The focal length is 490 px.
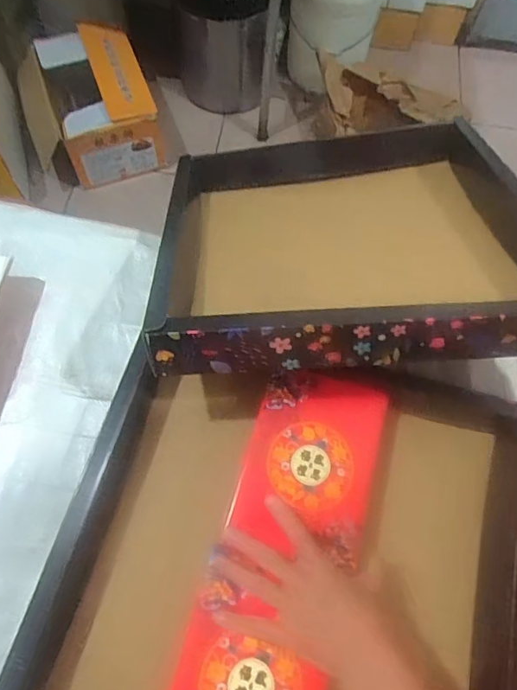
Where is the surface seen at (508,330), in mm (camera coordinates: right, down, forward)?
(222, -13, 438)

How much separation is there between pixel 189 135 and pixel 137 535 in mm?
1539

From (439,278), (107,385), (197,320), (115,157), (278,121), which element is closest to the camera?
(197,320)

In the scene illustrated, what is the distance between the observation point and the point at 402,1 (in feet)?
5.15

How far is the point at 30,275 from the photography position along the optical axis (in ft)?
1.98

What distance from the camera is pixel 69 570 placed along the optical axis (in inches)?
19.31

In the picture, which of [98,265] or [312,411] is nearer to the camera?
[312,411]

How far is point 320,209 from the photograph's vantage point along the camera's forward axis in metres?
0.74

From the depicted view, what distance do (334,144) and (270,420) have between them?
0.46m

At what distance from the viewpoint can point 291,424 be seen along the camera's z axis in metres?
0.51

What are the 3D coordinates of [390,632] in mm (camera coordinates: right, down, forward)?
(97, 211, 364)

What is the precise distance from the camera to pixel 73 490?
1.711 feet

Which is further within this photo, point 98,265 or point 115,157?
point 115,157

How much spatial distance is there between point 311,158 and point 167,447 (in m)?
0.49

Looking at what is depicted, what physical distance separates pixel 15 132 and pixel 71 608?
1355 mm

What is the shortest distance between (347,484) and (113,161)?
4.113 feet

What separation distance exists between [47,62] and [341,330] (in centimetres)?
142.3

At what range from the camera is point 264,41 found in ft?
4.52

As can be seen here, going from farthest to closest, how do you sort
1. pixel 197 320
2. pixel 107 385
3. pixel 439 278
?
pixel 439 278, pixel 107 385, pixel 197 320

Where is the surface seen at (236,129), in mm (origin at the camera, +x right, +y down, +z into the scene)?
(-76, -746, 1689)

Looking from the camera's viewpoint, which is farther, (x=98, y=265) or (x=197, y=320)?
(x=98, y=265)

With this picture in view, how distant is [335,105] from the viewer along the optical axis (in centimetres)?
141.0

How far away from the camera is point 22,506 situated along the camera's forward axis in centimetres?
50.5
